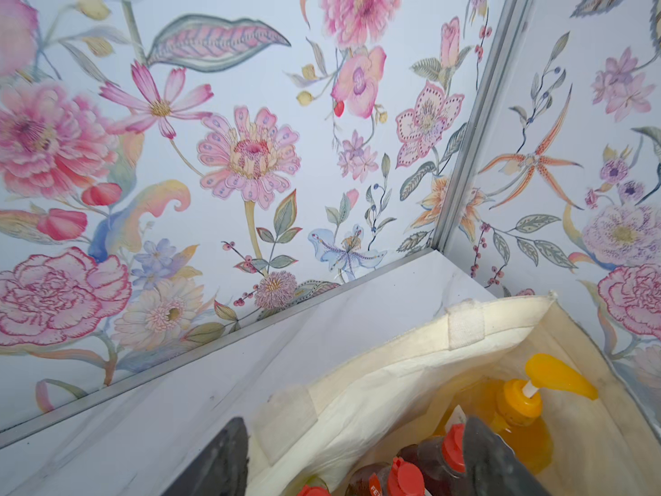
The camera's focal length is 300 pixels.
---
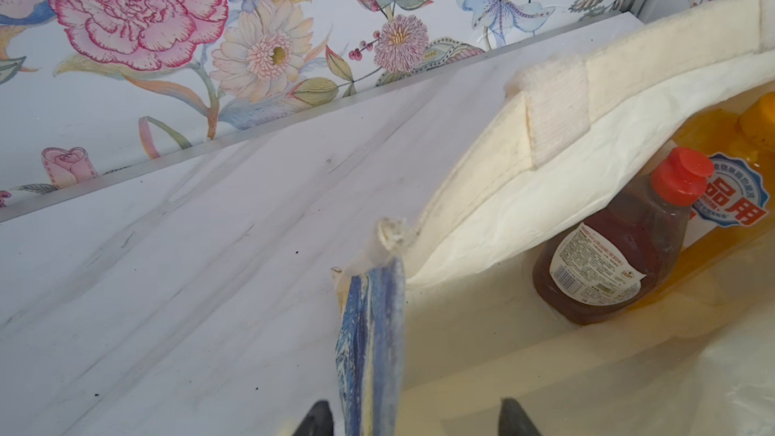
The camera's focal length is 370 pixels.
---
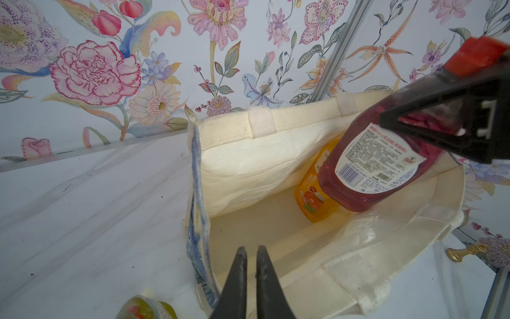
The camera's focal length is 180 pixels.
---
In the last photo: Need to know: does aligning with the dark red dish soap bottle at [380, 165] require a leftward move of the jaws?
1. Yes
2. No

2

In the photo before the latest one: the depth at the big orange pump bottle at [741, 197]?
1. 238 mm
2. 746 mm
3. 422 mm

1

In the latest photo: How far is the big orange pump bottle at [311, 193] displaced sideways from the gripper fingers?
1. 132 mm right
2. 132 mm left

1

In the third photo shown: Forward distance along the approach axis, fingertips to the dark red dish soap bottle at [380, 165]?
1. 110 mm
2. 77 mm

1

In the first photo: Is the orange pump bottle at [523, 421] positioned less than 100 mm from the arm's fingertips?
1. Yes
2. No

2

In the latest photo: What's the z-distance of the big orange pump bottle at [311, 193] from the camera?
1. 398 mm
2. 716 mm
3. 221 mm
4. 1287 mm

1

